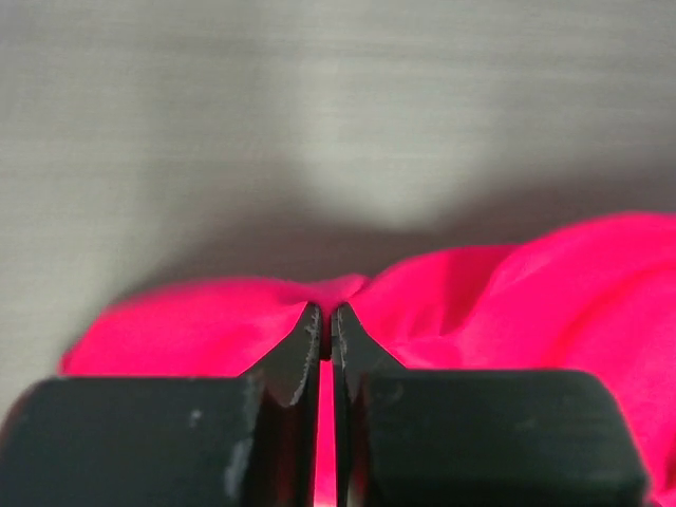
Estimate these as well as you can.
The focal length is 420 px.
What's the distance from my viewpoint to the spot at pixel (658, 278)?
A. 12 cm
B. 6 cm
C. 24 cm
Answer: C.
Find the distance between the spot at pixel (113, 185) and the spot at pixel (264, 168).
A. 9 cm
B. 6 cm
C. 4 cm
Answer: A.
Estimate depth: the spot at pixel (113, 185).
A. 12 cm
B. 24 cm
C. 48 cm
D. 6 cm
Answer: B.
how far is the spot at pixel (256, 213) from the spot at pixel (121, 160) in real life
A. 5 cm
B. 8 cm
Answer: B.
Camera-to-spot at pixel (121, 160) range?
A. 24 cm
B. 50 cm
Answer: A.
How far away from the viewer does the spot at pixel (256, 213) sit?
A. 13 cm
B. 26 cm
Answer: B.
